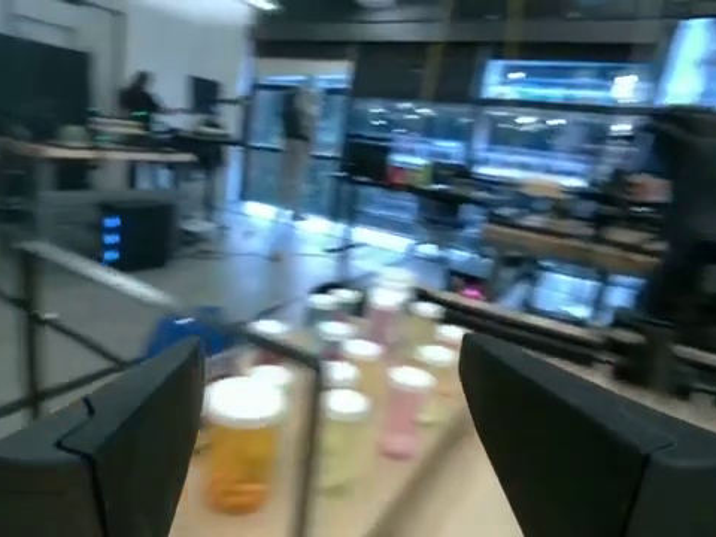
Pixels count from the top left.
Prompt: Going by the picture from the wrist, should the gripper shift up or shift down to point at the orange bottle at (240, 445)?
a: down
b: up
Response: a

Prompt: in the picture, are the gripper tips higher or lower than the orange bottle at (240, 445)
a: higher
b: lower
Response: a

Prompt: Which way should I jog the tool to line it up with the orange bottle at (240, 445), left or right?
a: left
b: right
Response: a

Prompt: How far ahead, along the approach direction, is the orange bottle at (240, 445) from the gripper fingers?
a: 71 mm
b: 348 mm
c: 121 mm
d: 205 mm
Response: c

